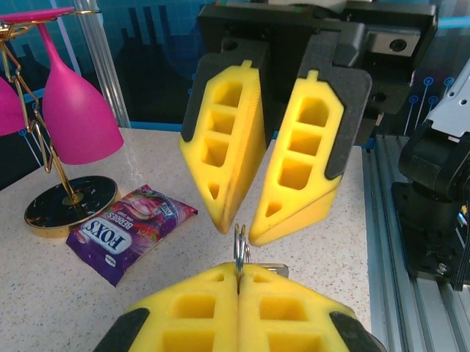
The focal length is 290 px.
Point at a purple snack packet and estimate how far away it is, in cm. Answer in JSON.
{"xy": [111, 240], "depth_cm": 40.3}
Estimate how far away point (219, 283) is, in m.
0.076
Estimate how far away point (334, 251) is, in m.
0.389
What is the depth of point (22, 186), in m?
0.594
